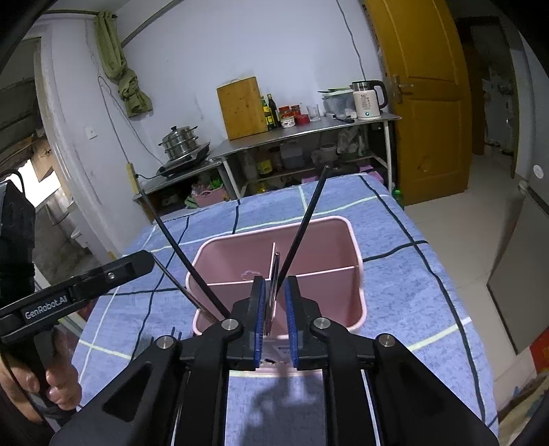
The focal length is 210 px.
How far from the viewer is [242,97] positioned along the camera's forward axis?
1280mm

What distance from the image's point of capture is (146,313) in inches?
13.20

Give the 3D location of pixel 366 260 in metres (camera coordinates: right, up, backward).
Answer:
(0.143, -0.045, -0.300)

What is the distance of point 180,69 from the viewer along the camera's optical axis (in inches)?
45.25

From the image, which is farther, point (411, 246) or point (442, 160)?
point (442, 160)

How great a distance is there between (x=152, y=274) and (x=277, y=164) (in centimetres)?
127.0

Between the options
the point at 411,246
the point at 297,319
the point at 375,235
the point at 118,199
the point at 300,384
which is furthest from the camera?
the point at 118,199

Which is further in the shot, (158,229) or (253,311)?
(158,229)

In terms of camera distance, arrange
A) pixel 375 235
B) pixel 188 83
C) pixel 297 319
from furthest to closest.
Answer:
pixel 188 83
pixel 375 235
pixel 297 319

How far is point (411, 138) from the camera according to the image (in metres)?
1.092

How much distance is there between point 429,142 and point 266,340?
1.615 m

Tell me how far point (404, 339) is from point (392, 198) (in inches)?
11.92

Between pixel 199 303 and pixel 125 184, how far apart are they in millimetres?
1443

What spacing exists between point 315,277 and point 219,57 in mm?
1676

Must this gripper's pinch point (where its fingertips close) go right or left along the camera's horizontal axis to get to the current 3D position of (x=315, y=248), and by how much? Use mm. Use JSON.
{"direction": "right", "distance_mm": 40}

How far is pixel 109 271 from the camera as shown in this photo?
0.111 meters

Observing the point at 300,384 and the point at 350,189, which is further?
the point at 350,189

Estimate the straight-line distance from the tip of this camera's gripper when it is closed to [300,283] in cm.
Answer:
4.8

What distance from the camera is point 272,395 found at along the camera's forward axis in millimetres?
184

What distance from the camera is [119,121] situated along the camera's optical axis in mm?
1113

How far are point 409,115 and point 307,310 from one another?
4.843 ft

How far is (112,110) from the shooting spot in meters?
1.030

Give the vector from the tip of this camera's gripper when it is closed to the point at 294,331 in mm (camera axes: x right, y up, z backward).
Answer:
(7, -3, 53)

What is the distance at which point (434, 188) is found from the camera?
4.248 feet

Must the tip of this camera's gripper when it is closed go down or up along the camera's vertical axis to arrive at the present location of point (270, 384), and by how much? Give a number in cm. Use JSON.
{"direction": "down", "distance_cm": 14.0}

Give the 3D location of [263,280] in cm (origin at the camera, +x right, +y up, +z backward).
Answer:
(-0.5, -2.7, -11.4)

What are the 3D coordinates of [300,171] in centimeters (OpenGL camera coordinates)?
(19.7, 42.4, -145.4)
